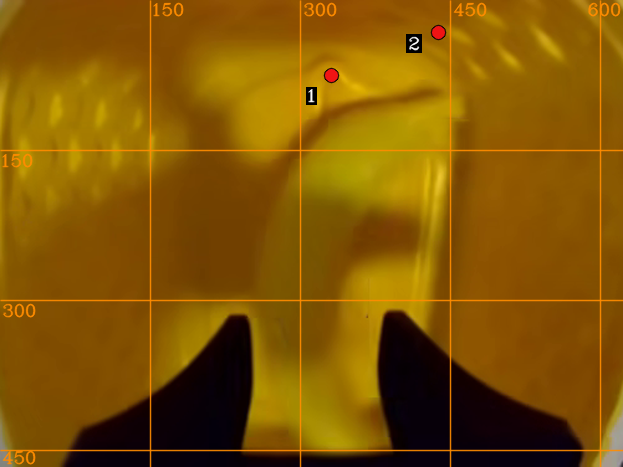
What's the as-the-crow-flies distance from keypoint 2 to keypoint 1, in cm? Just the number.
4.9
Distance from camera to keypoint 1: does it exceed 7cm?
Yes.
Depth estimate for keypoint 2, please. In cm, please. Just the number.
18.1
